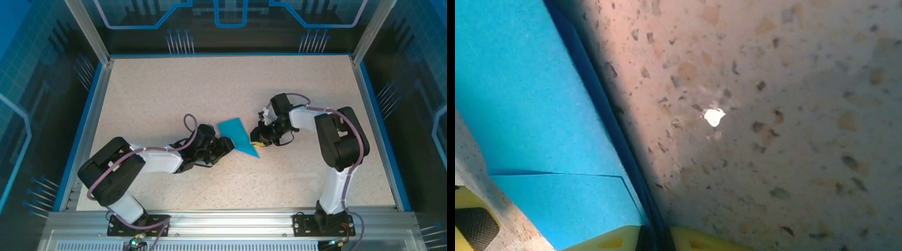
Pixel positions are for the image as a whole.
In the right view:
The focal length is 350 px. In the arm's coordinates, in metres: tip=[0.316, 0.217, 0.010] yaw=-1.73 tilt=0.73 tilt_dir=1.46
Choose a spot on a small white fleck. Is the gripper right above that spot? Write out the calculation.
Small white fleck: at (715, 116)
Spot straight below the gripper: (655, 242)
Gap right in the image ≈ 0.013 m
Gap up in the image ≈ 0.043 m
Image right, in the arm's axes = (cos(yaw), sin(yaw)) = (cos(-1.73), sin(-1.73)) = (-0.159, -0.987)
Image up, in the arm's axes = (-sin(yaw), cos(yaw)) = (0.987, -0.159)
Move = gap right × image right + gap up × image up = 0.013 × (-0.159, -0.987) + 0.043 × (0.987, -0.159) = (0.040, -0.020) m
Goal = tip + move = (0.316, 0.217) + (0.040, -0.020) = (0.356, 0.197) m
Length of the move = √(0.040² + (-0.020)²) = 0.045 m
Lined up (within 0.02 m)? 0.045 ≥ 0.02, so no
